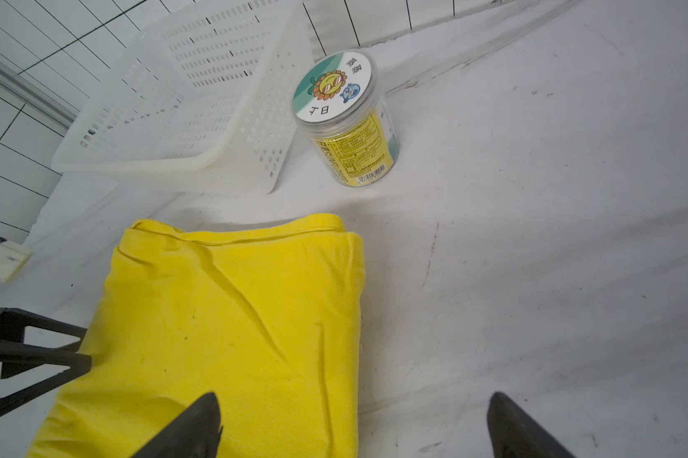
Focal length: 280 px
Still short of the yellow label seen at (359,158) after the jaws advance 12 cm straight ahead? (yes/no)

Yes.

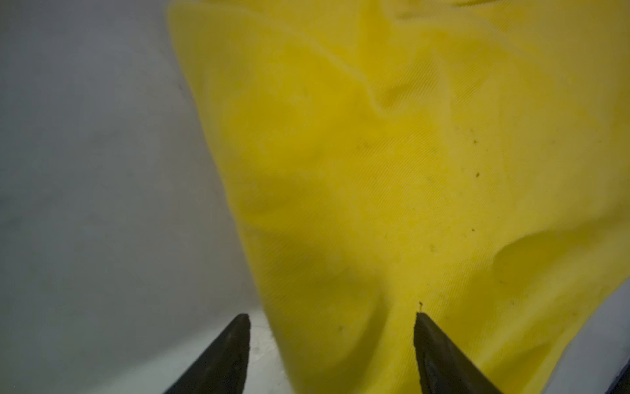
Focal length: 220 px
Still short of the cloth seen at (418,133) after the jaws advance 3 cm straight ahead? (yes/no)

Yes.

